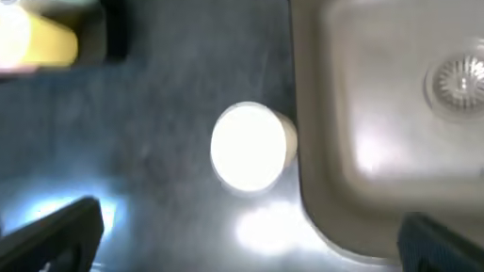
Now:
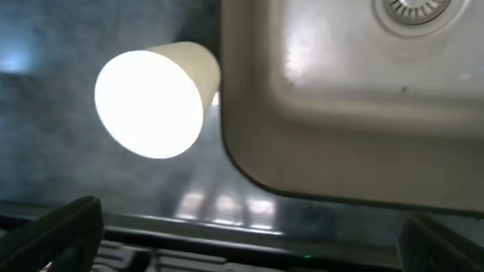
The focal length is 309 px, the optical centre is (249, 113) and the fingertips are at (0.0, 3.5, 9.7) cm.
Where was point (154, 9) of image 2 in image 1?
[249, 97]
